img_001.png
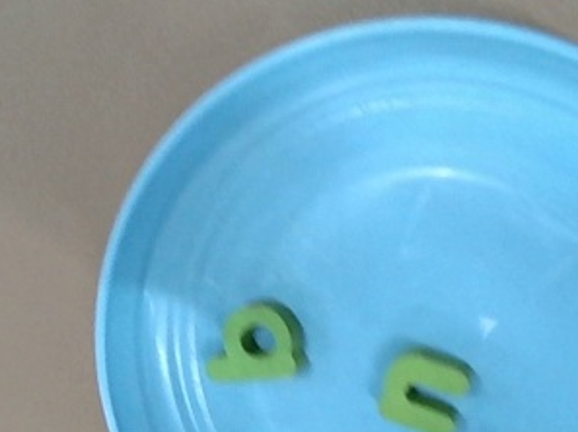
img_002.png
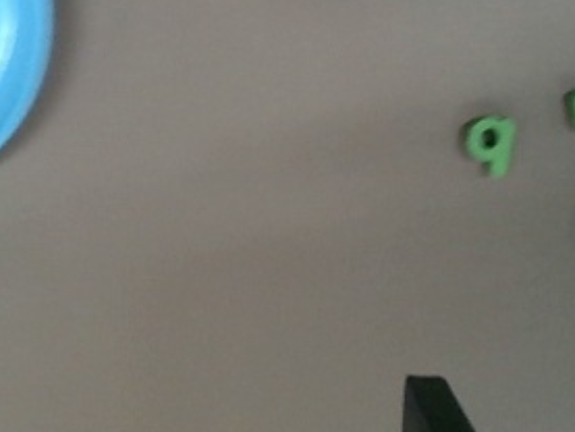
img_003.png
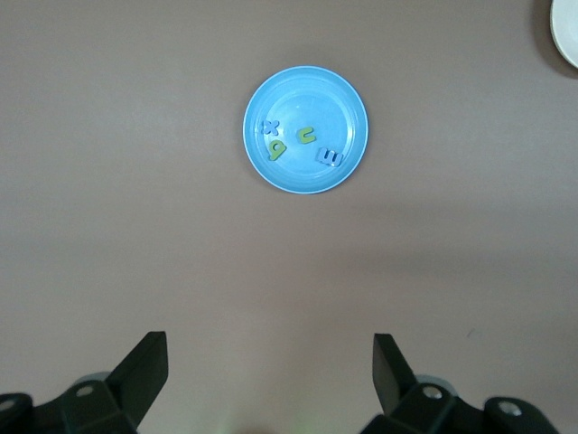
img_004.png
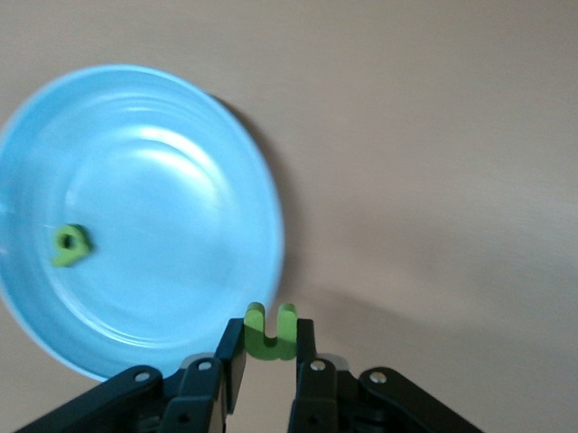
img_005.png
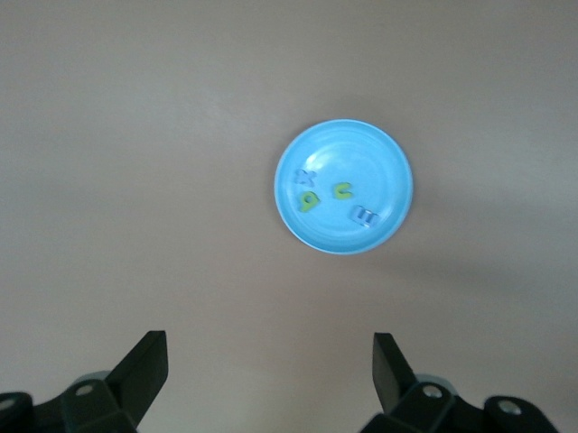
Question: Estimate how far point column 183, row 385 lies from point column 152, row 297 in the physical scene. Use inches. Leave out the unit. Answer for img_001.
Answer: 1.3

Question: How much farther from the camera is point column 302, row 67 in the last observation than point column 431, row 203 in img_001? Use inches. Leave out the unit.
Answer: 12.0

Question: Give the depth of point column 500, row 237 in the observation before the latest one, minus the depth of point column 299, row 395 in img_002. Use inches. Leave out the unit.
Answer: -11.4

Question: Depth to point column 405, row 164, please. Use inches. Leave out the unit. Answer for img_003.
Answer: 23.2

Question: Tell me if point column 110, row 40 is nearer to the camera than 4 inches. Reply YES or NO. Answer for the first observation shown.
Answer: NO.

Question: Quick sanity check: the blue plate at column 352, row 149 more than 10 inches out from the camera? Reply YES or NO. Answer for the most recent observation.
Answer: YES.

